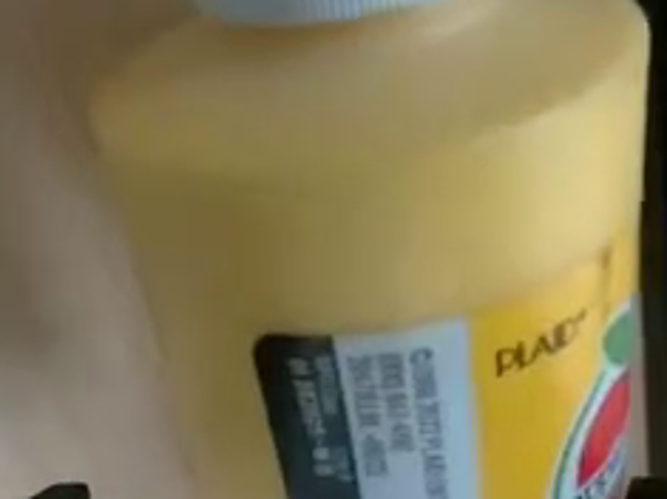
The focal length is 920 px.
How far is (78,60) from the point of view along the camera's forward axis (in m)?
0.104

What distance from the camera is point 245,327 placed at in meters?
0.075

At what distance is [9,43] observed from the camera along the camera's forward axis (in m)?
0.101

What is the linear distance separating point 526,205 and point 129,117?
32 millimetres

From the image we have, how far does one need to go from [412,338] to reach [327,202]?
0.043 feet

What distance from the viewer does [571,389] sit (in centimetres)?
8.0

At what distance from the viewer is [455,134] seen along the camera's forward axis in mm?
68

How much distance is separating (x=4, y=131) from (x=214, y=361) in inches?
1.69

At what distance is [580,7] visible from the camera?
7.8 centimetres

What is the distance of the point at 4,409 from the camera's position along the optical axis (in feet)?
0.392

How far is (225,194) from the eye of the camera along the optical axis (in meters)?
0.070

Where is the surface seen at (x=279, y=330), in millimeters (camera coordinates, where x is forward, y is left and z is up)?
(74, 4, -7)

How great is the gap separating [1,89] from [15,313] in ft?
0.094

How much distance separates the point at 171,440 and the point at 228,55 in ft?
0.234

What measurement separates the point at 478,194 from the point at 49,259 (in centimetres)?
6.4

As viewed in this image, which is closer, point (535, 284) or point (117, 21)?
point (535, 284)

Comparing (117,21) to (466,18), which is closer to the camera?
(466,18)

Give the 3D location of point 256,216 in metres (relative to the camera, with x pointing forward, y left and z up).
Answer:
(0.070, 0.006, 0.002)

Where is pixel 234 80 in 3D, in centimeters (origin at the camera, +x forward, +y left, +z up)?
(7.4, 0.8, 1.3)

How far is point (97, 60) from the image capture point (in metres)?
0.105
